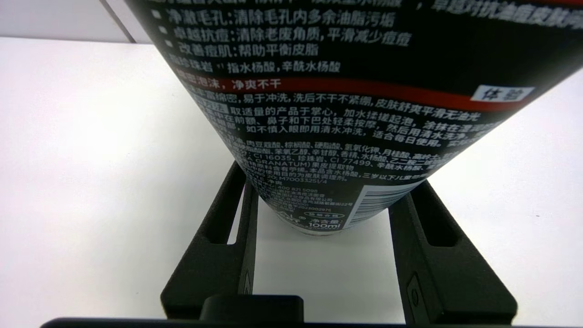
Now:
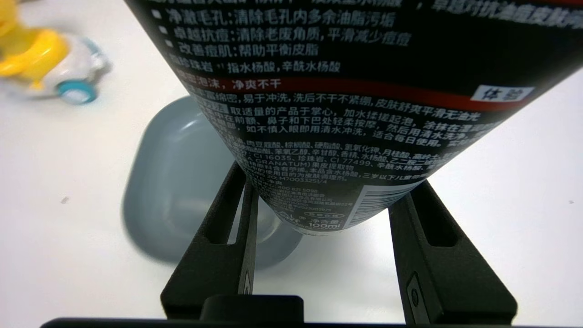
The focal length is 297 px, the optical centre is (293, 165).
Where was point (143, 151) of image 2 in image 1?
out of view
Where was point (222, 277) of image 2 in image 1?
on the gripper
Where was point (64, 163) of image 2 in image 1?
out of view
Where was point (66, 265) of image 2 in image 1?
out of view
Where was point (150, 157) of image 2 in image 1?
out of view
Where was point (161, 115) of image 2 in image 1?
out of view
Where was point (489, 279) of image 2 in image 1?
on the gripper
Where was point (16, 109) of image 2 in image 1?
out of view
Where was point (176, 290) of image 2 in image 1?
on the gripper
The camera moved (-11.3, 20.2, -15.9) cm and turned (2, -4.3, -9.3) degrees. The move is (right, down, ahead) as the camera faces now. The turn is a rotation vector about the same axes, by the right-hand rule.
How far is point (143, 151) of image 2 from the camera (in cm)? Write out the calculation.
In image 1: out of view, so can't triangulate
Depth by eye: about 22.7 cm
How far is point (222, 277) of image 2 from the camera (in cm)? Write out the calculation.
In image 1: it moves with the camera, so can't triangulate
Depth by eye: about 7.6 cm
